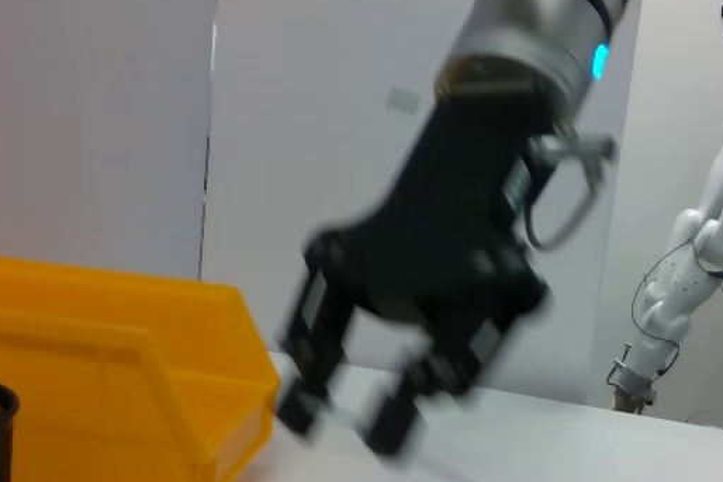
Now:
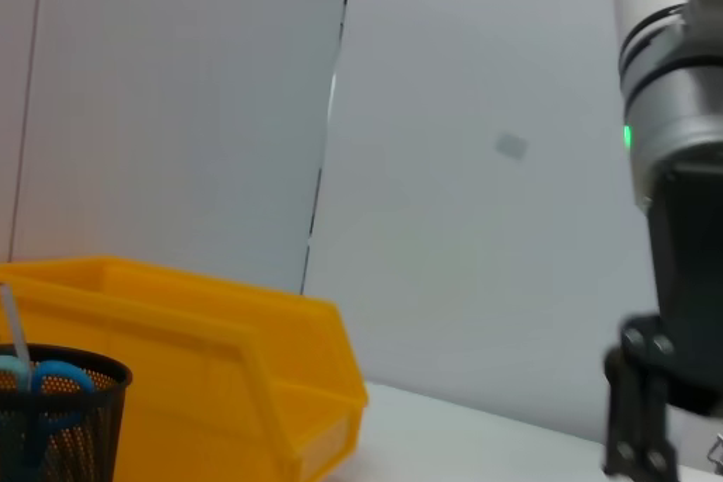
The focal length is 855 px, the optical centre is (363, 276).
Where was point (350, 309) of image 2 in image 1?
[253, 281]
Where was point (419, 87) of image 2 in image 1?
[304, 45]
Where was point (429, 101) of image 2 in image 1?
[316, 59]
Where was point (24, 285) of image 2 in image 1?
out of view
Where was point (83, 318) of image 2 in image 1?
out of view
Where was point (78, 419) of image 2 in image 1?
out of view
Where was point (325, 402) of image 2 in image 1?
[235, 391]
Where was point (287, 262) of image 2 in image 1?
[181, 237]
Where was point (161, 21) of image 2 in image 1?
out of view
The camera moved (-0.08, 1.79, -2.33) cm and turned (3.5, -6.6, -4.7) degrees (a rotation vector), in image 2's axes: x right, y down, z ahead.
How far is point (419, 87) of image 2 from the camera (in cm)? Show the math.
Same point in image 1: (304, 45)
Lens distortion: small
Corrected for the turn = (304, 45) rotated by (-3.5, 6.6, 4.7) degrees = (419, 100)
Disparity in y = 100 - 87 = 13 px
Pixels from centre = 100 - 276 = -176 px
Depth = (focal length * move down - pixels from centre * move ahead) / disparity = (855 * 1.79 - (-176) * (-2.33)) / 13 = (1530.45 - 410.08) / 13 = 1120.37 / 13 = 86.2 cm
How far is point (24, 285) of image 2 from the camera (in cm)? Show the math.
Same point in image 1: out of view, so can't triangulate
Depth ≈ 49.0 cm
